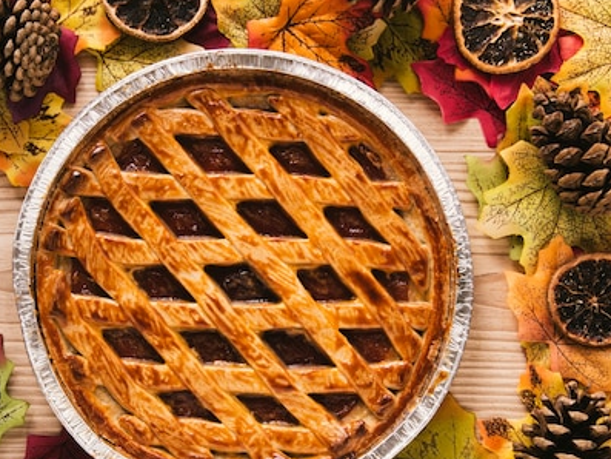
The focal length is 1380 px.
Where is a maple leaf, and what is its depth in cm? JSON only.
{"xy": [576, 353], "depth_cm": 68.4}
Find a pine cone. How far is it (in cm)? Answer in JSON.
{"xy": [584, 151], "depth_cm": 65.7}
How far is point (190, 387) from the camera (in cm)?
67.2
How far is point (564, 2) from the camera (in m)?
0.683
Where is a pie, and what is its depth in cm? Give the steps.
Position in the image: (242, 279)
Endpoints: (39, 227), (445, 335)
Apparent size = √((445 - 39)² + (335 - 227)²) = 420 px
True size ≈ 20.4 cm
Distance from the camera = focal length × true size / apparent size = 1380 × 20.4 / 420 = 67.0 cm
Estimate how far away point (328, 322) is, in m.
0.671
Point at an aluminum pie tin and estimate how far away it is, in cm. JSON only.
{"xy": [276, 77], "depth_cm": 66.5}
